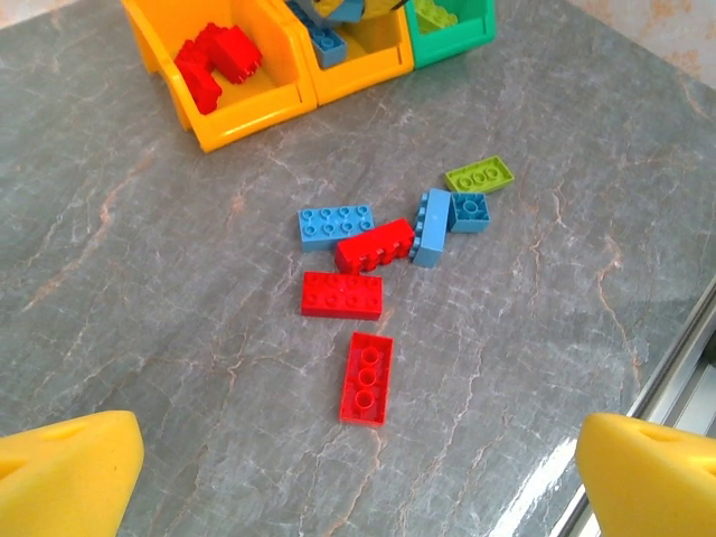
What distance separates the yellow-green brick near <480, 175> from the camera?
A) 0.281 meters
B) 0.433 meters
B
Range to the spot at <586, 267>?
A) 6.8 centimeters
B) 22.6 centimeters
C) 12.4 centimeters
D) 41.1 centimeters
D
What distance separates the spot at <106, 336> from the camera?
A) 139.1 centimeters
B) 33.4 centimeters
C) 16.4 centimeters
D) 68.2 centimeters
B
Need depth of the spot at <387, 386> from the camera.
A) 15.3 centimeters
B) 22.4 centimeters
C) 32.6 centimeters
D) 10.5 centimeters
C
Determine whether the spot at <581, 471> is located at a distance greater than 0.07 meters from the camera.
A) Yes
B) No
A
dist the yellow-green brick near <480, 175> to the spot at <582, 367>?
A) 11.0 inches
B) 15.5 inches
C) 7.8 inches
C
